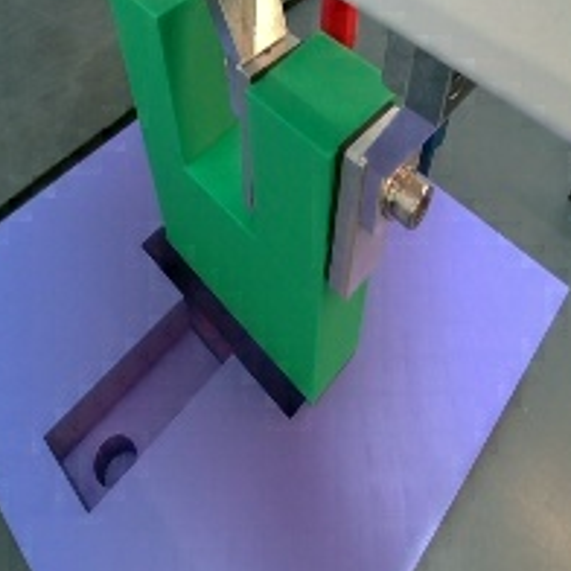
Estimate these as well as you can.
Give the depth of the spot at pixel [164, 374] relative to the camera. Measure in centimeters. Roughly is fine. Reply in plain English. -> The spot at pixel [164, 374] has a depth from the camera of 22 centimeters.
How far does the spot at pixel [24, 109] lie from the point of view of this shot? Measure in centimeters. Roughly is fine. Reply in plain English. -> The distance from the camera to the spot at pixel [24, 109] is 32 centimeters.
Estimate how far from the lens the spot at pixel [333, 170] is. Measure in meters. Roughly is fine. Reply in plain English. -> The spot at pixel [333, 170] appears at a camera distance of 0.12 meters.
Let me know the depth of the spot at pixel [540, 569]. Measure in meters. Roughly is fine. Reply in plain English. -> Seen from the camera, the spot at pixel [540, 569] lies at a depth of 0.21 meters.
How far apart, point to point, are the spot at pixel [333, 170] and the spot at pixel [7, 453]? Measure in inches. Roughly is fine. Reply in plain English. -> The segment joining the spot at pixel [333, 170] and the spot at pixel [7, 453] has a length of 6 inches.
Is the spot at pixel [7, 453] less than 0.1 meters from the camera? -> no
